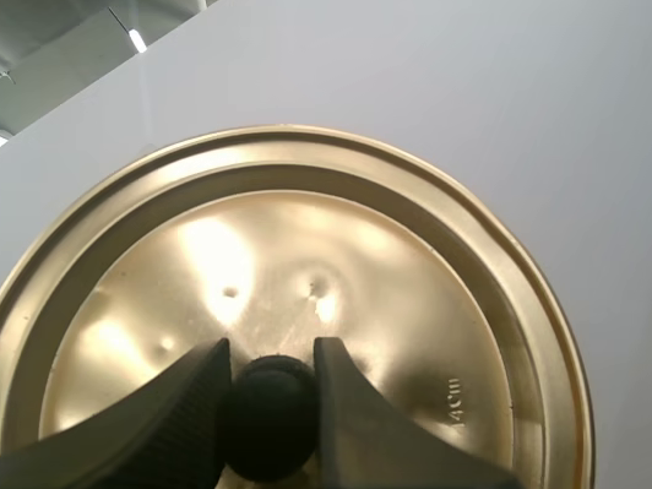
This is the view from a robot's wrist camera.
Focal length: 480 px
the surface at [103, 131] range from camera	37.3 cm
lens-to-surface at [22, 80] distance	142.3 cm
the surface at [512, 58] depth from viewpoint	42.9 cm
